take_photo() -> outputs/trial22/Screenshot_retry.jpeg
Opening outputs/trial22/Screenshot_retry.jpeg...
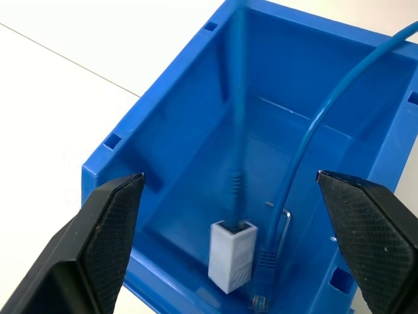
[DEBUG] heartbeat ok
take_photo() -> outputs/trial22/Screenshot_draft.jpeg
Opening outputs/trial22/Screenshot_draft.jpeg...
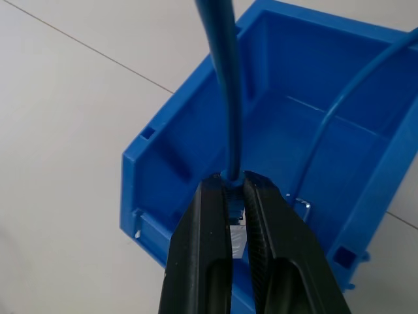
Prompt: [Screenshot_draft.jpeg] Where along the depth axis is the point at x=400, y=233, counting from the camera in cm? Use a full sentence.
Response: The point at x=400, y=233 sits 17.4 cm from the camera.

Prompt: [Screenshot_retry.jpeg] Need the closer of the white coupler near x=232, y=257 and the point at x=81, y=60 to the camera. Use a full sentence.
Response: Between the white coupler near x=232, y=257 and the point at x=81, y=60, the one more in the foreground is the white coupler near x=232, y=257.

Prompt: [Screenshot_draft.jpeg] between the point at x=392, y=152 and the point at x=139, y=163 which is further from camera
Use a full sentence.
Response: Between the point at x=392, y=152 and the point at x=139, y=163, the greater distance from the camera belongs to the point at x=139, y=163.

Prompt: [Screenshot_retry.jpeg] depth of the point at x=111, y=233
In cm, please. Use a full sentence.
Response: Along the camera's viewing axis, the point at x=111, y=233 is 6.9 cm out.

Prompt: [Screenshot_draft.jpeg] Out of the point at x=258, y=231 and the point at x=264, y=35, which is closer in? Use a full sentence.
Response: Weighing the point at x=258, y=231 against the point at x=264, y=35 for camera distance, the nearer is the point at x=258, y=231.

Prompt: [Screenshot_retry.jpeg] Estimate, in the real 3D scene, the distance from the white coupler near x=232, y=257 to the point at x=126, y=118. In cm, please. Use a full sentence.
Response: Going straight from the white coupler near x=232, y=257 to the point at x=126, y=118 covers 9.6 cm.

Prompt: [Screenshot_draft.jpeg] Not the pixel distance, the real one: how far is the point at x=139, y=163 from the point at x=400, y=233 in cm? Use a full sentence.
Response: distance from the point at x=139, y=163 to the point at x=400, y=233 is roughly 18.0 cm

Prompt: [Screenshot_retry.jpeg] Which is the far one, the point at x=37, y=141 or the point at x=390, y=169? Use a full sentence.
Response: Between the point at x=37, y=141 and the point at x=390, y=169, the greater distance from the camera belongs to the point at x=37, y=141.

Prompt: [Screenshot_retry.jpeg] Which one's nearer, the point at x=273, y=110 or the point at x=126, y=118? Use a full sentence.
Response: In the depth comparison of the point at x=273, y=110 and the point at x=126, y=118, the closer one is the point at x=126, y=118.

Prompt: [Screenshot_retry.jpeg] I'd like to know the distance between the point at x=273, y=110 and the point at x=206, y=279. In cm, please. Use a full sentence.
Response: The vector from the point at x=273, y=110 to the point at x=206, y=279 has a length of 14.3 cm.

